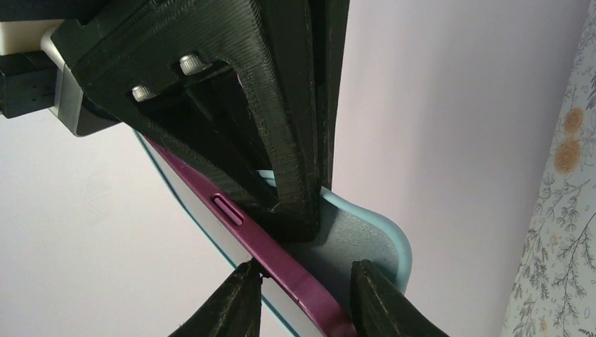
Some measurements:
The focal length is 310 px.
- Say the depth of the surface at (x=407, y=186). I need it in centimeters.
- 42 centimeters
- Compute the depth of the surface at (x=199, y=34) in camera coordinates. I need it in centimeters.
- 6 centimeters
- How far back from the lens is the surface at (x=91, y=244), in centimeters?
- 52 centimeters
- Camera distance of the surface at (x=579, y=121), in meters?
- 0.33 meters
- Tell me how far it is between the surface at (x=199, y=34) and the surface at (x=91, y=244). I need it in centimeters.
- 59 centimeters
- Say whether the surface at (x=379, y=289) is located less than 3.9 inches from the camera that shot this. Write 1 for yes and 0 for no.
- 1
